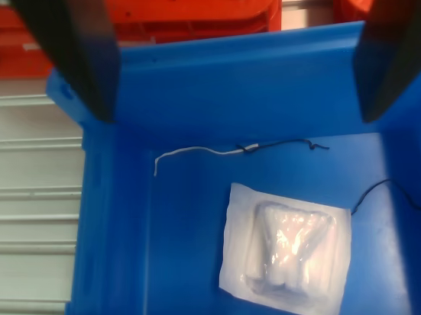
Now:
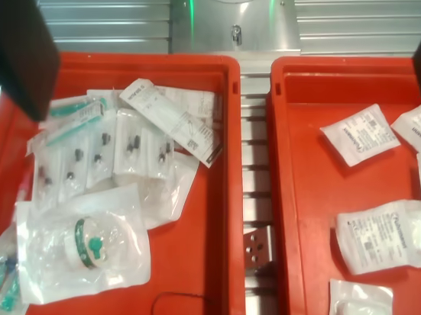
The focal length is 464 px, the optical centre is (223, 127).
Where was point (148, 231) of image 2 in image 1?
out of view
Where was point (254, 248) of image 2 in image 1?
out of view
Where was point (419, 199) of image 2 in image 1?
out of view
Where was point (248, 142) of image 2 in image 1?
out of view
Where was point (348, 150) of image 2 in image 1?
out of view
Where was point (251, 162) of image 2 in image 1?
out of view
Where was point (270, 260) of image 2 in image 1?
out of view
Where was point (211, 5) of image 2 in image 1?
out of view
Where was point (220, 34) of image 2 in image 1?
out of view
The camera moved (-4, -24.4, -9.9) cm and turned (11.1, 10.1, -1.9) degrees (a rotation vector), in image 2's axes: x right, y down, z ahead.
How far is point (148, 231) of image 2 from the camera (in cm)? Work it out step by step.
Same point in image 1: out of view, so can't triangulate
Depth ≈ 56.3 cm
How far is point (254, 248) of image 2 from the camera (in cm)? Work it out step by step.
Same point in image 1: out of view, so can't triangulate
Depth ≈ 53.2 cm
